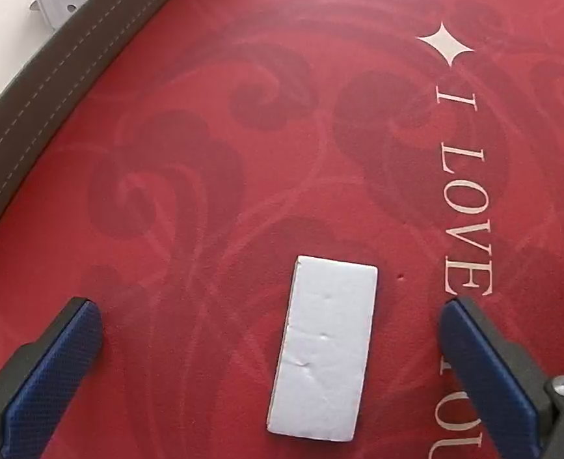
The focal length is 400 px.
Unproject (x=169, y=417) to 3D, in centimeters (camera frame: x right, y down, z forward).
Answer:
(-3.2, 5.6, 10.5)

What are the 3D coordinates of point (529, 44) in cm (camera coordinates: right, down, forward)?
(12.8, -9.0, 16.0)

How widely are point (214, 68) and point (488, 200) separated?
115mm

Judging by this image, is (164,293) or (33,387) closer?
(33,387)

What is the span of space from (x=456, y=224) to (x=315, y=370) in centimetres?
6.8

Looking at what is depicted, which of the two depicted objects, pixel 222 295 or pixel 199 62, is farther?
pixel 199 62

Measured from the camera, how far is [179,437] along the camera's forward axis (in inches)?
4.05

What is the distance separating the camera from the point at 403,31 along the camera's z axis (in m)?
0.157

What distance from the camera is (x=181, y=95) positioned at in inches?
5.57

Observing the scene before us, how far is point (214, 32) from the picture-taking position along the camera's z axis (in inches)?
6.02

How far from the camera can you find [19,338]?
0.109m

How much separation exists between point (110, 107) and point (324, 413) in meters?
0.129

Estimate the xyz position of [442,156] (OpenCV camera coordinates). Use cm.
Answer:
(5.9, -2.5, 13.5)

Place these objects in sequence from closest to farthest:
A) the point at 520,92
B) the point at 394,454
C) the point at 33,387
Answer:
1. the point at 33,387
2. the point at 394,454
3. the point at 520,92

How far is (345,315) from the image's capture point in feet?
0.348

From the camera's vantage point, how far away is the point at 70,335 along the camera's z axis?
9.0 cm

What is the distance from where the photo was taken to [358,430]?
105 mm

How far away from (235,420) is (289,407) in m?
0.019

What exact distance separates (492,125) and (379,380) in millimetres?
106

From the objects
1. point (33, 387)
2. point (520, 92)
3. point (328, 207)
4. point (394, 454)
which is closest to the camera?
point (33, 387)

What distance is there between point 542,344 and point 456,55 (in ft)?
0.409

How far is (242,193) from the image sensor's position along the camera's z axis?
5.06 inches

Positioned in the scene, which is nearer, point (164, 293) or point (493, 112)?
point (164, 293)
